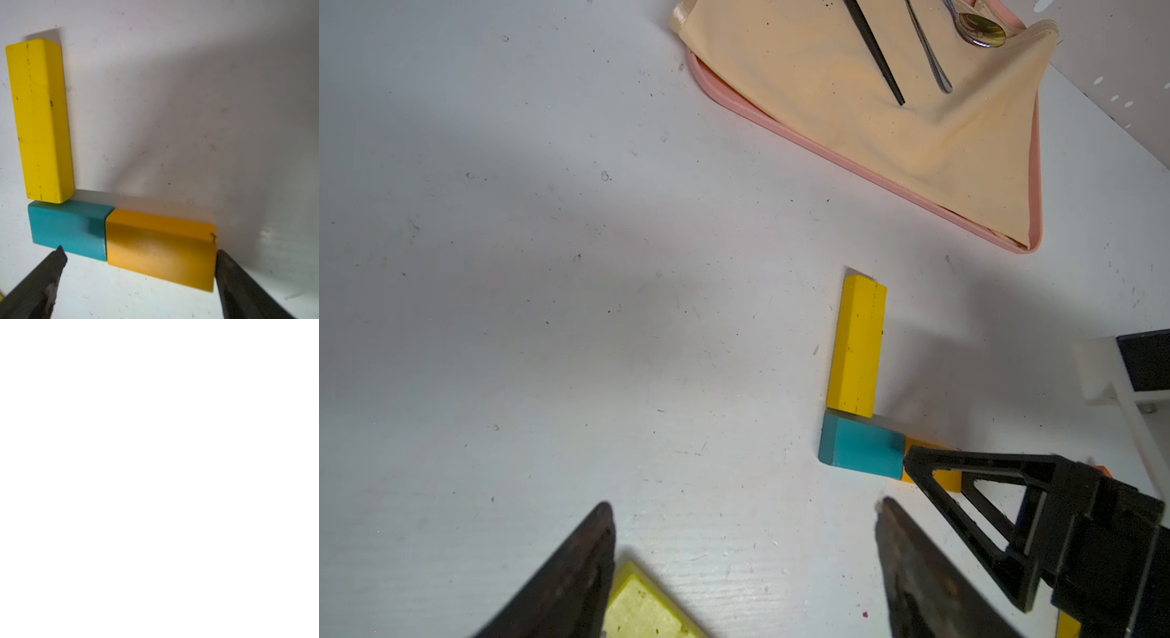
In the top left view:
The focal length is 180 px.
Q: Q: in the gripper's frame, how should the end effector translate to align with the orange-yellow block @ 161,248, in m? Reply in plain English.
A: The sideways and vertical offset from the gripper's axis to the orange-yellow block @ 161,248 is 0.014 m to the right and 0.005 m up.
Q: Relative to the TCP, is the yellow block @ 41,121 off to the right? Write 1 for yes and 0 for no.
A: 0
Q: does the gripper need to shift right to line up with the teal block @ 70,229
Write 1 for yes and 0 for no.
A: 0
Q: What is the projected distance from the fingertips to the yellow block @ 41,121 along the approach direction, in m? Reply in plain English.
A: In the pointing direction, the distance still to close between the jaws and the yellow block @ 41,121 is 0.039 m.
Q: How far does the hand have to reach forward to get level with the teal block @ 70,229, in m? Reply in plain English.
A: Depth-wise, along the approach, the teal block @ 70,229 lies in front of the fingers by 0.020 m.
Q: Along the gripper frame's vertical axis, how far is the yellow block @ 41,121 from where the gripper points, in m? Reply in plain English.
A: To bring the jaws onto the yellow block @ 41,121 vertically in the wrist view, the gripper should travel 0.059 m up.
